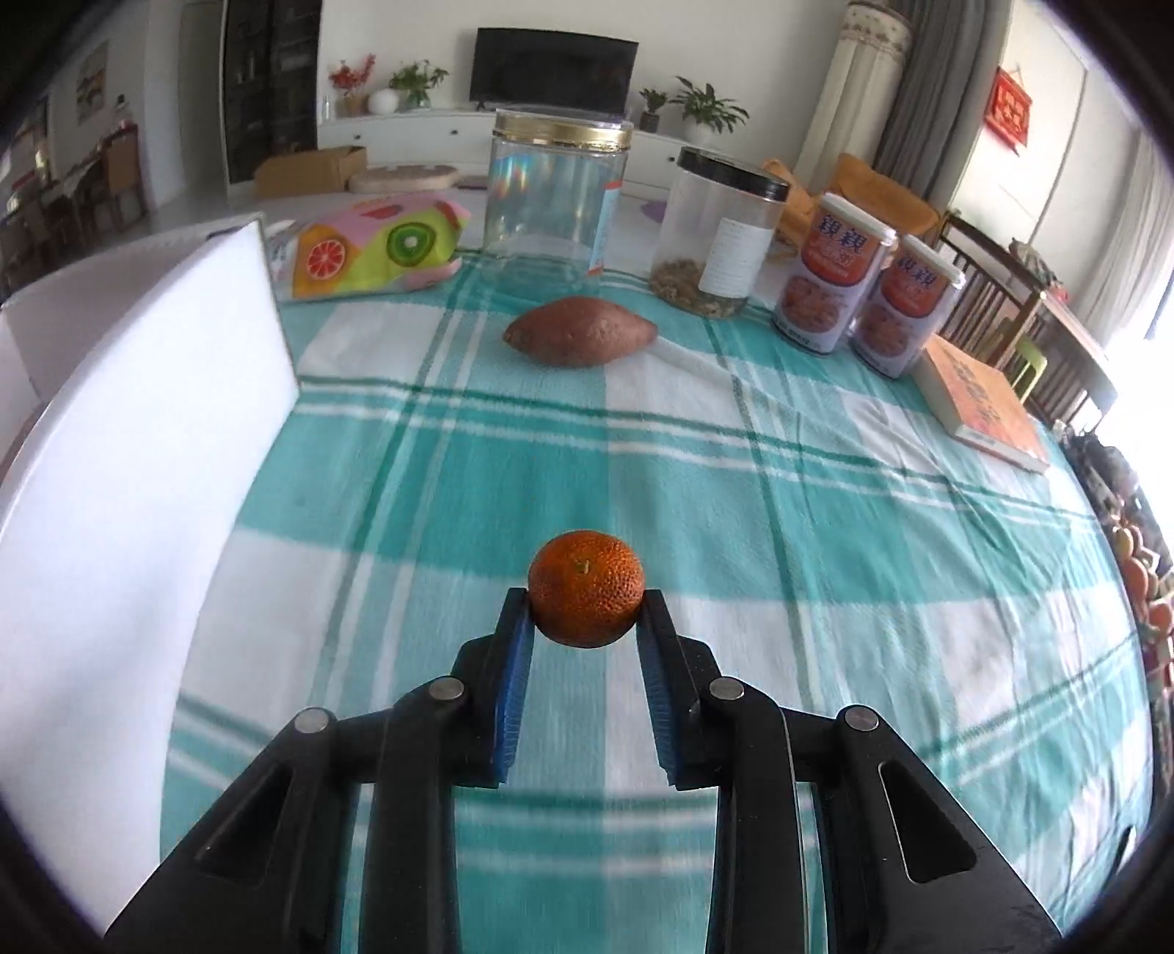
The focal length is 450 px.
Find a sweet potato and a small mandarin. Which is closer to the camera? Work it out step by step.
Sweet potato: at (579, 332), depth ~ 21.5 cm
Small mandarin: at (587, 599), depth ~ 10.1 cm
Depths: 10.1 < 21.5
Closer: small mandarin
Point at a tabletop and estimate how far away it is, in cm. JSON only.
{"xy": [807, 514], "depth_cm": 20.5}
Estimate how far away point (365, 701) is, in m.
0.124
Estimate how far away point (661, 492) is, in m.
0.198
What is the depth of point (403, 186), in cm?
177.3
